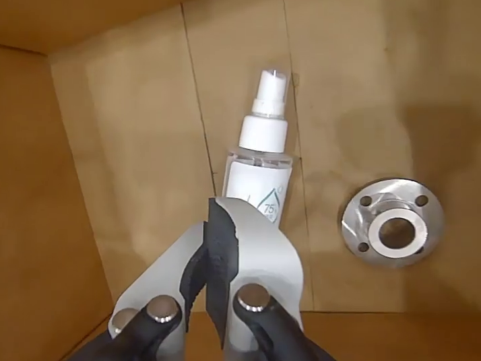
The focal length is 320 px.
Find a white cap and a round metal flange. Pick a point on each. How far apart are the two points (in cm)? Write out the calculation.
White cap: at (264, 130), depth ~ 17.6 cm
Round metal flange: at (393, 221), depth ~ 19.1 cm
Difference across the image ~ 9.5 cm
Depth difference = 19.1 - 17.6 = 1.5 cm
Total distance = sqrt(difference across the image**2 + depth difference**2) = sqrt(9.5**2 + 1.5**2) = 9.6 cm
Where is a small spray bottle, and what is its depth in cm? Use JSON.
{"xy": [258, 168], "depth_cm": 17.8}
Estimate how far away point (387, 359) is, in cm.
16.9
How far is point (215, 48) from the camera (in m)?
0.203
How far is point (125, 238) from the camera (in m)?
0.275
